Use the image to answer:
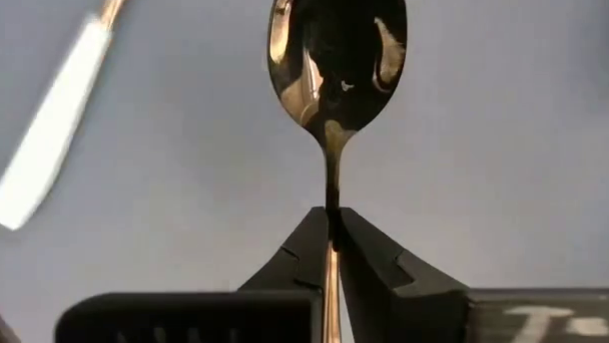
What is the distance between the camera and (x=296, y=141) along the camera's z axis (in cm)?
13.9

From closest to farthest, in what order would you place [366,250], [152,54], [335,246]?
[366,250]
[335,246]
[152,54]

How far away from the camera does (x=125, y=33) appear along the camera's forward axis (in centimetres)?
12.6

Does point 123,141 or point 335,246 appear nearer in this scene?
point 335,246

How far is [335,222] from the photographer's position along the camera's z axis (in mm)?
98

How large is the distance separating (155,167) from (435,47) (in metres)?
0.126

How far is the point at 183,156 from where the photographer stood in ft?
0.453

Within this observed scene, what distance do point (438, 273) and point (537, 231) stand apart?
0.121 meters

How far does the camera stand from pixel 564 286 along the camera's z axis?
0.160m

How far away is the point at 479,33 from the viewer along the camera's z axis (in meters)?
0.131

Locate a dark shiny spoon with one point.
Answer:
(334,51)

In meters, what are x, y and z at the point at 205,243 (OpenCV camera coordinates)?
(-0.044, 0.032, 0.147)

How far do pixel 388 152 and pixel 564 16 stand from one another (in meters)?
0.090

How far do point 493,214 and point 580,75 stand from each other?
0.227 feet

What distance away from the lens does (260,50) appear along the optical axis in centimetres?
13.0

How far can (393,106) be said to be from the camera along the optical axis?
13.7 centimetres

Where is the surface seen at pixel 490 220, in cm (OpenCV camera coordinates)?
(8.7, 2.3, 15.0)

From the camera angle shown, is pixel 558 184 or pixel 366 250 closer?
pixel 366 250
